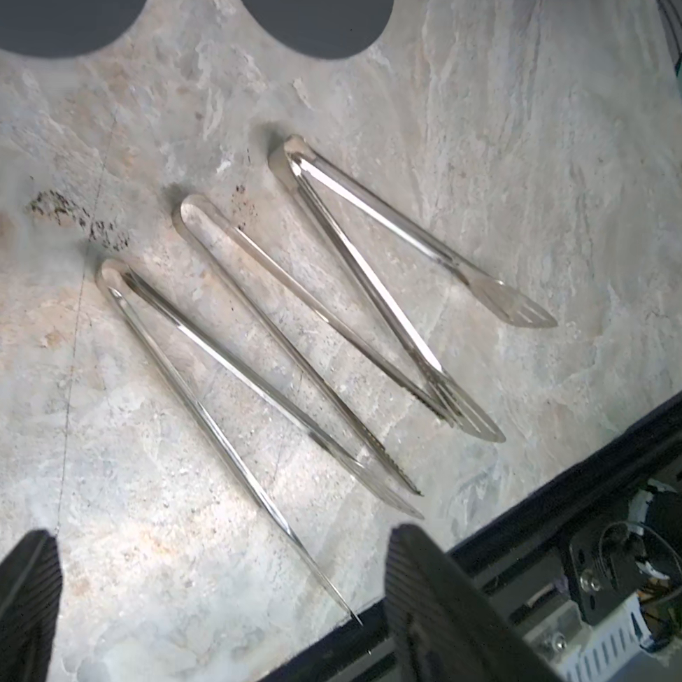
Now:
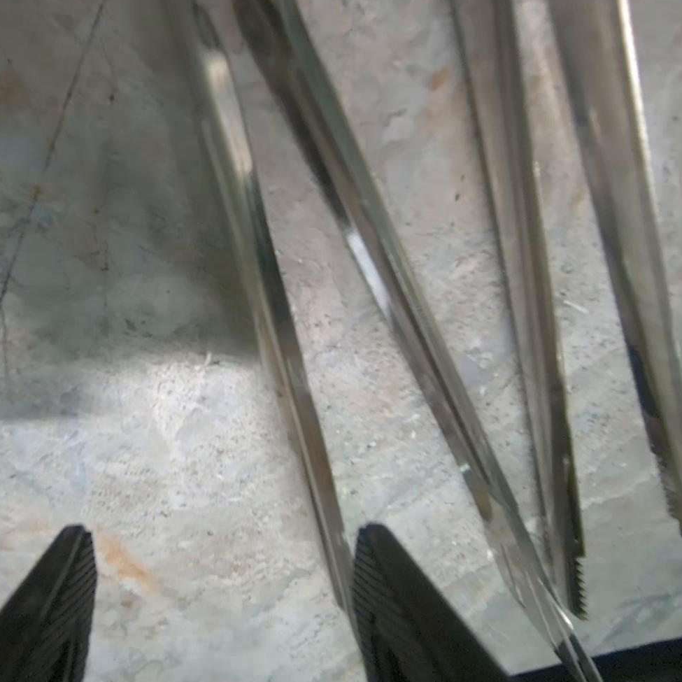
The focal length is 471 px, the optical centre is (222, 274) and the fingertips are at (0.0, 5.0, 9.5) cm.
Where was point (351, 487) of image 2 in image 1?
[253, 459]
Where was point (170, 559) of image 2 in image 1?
[178, 535]
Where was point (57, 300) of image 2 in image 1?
[89, 408]
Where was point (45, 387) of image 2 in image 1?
[93, 451]
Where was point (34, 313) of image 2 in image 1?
[81, 418]
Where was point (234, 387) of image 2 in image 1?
[175, 423]
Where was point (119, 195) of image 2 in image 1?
[102, 358]
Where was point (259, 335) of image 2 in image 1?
[176, 395]
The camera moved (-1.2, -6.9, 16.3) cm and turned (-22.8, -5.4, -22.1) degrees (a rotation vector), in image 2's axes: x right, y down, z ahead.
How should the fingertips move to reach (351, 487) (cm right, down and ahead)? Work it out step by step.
Match in image 1: (253, 459)
Lens distortion: small
With the camera's turn undone = (253, 459) rotated by (22.8, 5.4, 22.1) degrees = (261, 274)
Shift in y = 274 - 487 = -213 px
Pixels from centre = 274 - 274 = 0 px
Depth = (focal length × move down - pixels from centre × move ahead) / shift = (471 × (-6.9) - 0 × 16.3) / (-213) = (-3249.9 - 0) / (-213) = -3249.9 / (-213) = 15.3 cm
Right of the camera ≈ 4.2 cm
Down from the camera ≈ 6.5 cm
From the fingertips = (right, down, depth) - fingertips = (4.2, 6.5, 15.3) - (0.0, 5.0, 9.5) = (4.2, 1.5, 5.8) cm
Is that point where the fingertips would close? no
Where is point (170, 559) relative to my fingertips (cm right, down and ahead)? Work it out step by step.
Match in image 1: (178, 535)
Lens distortion: small
With the camera's turn undone = (178, 535) rotated by (22.8, 5.4, 22.1) degrees = (175, 305)
Shift in y = 305 - 559 = -254 px
Pixels from centre = 305 - 274 = 31 px
Depth = (focal length × move down - pixels from centre × move ahead) / shift = (471 × (-6.9) - 31 × 16.3) / (-254) = (-3249.9 - 505.3) / (-254) = -3755.2 / (-254) = 14.8 cm
Right of the camera ≈ -1.6 cm
Down from the camera ≈ 8.4 cm
From the fingertips = (right, down, depth) - fingertips = (-1.6, 8.4, 14.8) - (0.0, 5.0, 9.5) = (-1.6, 3.4, 5.3) cm
Is that point where the fingertips would close? no
